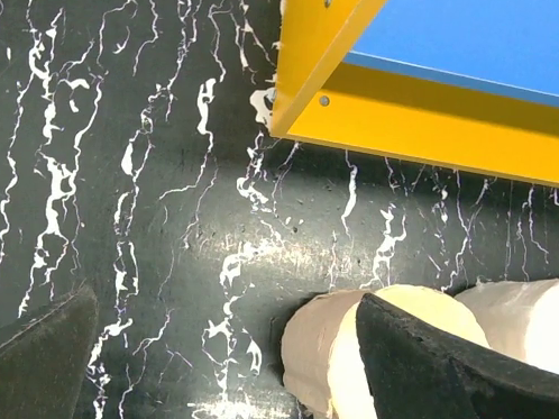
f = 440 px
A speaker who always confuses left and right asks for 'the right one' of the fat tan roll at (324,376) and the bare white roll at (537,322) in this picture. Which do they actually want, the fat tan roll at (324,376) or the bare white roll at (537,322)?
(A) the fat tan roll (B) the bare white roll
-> (A) the fat tan roll
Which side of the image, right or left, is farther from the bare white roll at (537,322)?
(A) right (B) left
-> (B) left
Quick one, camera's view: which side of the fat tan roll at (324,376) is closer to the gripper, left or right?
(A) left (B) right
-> (A) left
